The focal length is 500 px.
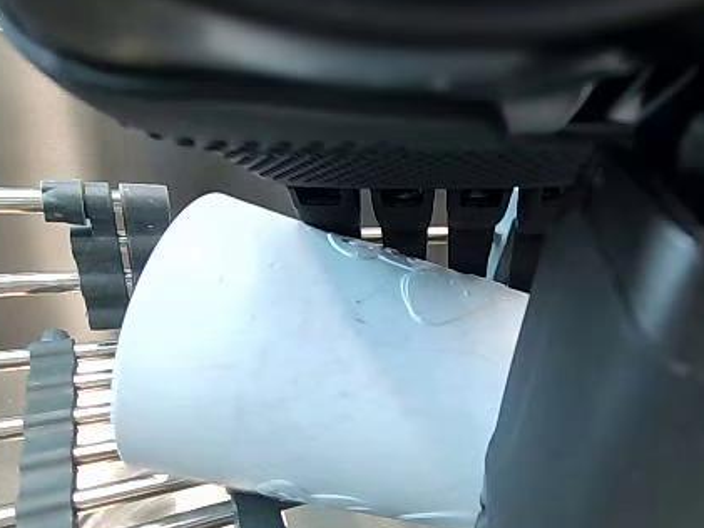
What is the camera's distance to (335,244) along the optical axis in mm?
99

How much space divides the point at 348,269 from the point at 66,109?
0.853ft

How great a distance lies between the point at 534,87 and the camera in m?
0.049

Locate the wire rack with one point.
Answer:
[44,477]

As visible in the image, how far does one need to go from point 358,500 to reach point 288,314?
3.7 centimetres

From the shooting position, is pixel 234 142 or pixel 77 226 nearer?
pixel 234 142

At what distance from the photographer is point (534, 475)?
6.1cm

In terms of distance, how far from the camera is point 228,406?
0.290 ft

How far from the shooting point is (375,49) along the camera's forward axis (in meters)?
0.048

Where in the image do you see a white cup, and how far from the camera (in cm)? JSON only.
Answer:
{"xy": [306, 385], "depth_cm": 8.7}

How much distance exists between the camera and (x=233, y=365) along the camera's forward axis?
0.088 m

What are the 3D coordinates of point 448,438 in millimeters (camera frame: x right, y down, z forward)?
(17, 31, 84)

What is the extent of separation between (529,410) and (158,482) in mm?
96

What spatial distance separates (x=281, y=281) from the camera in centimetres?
9.3

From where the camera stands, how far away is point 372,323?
90 millimetres

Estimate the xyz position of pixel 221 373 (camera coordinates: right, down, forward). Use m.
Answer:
(-0.022, 0.019, 0.088)

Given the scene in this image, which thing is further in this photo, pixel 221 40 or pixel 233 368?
pixel 233 368

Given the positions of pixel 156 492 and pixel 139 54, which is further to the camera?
pixel 156 492

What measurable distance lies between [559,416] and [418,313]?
1.53 inches
